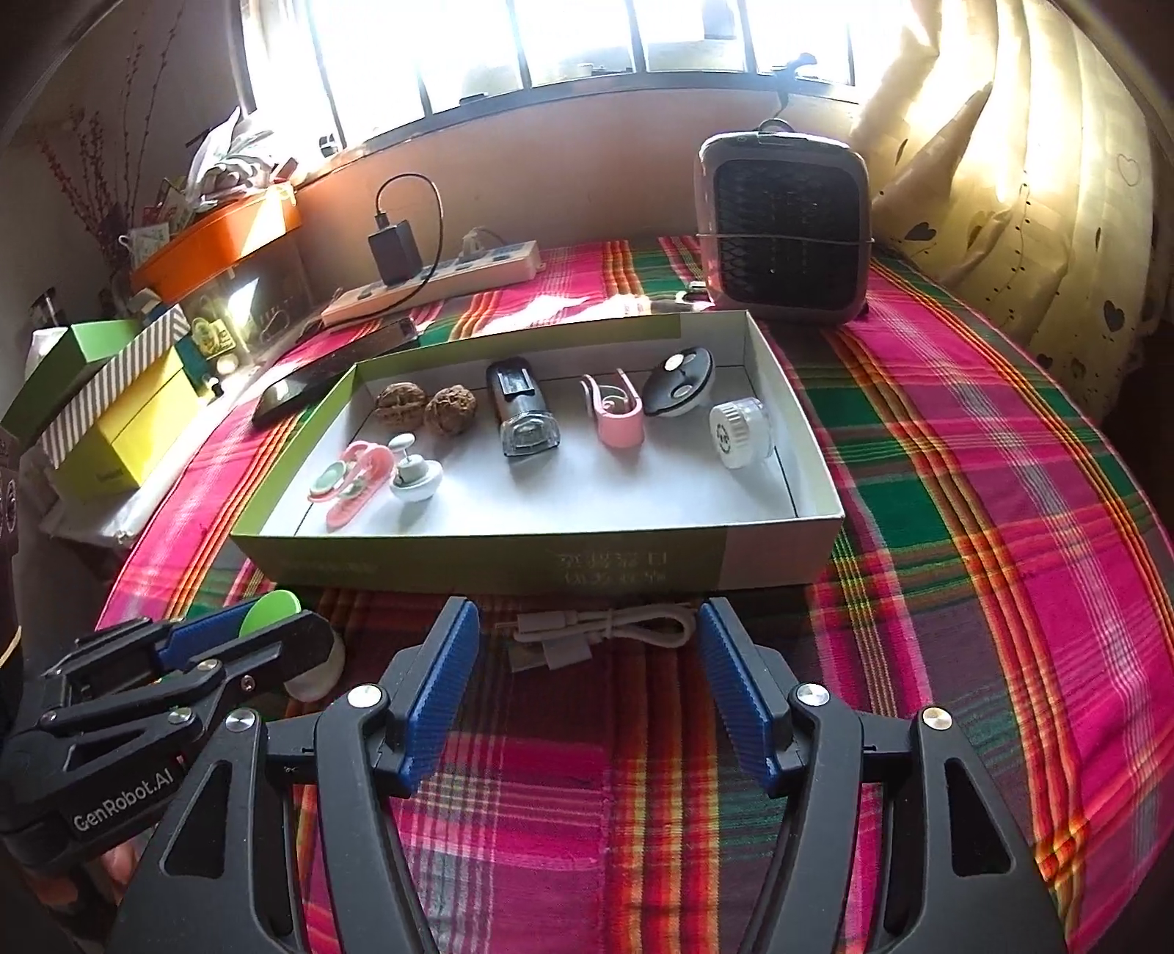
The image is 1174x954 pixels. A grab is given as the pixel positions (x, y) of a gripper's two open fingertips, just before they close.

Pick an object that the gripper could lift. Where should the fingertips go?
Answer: [[373, 520], [475, 465]]

